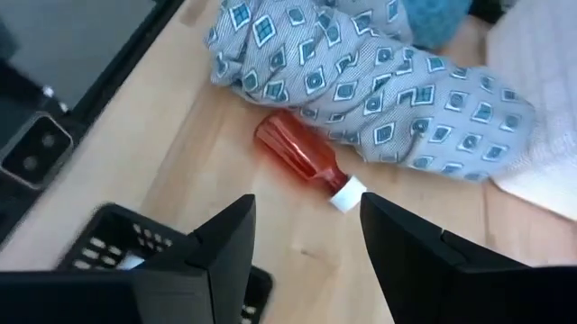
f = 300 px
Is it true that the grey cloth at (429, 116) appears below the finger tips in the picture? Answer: nope
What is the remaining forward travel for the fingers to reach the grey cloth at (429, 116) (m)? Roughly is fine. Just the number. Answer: 0.13
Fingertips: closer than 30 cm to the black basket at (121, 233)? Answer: yep
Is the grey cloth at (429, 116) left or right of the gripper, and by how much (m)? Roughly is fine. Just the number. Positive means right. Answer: +0.10
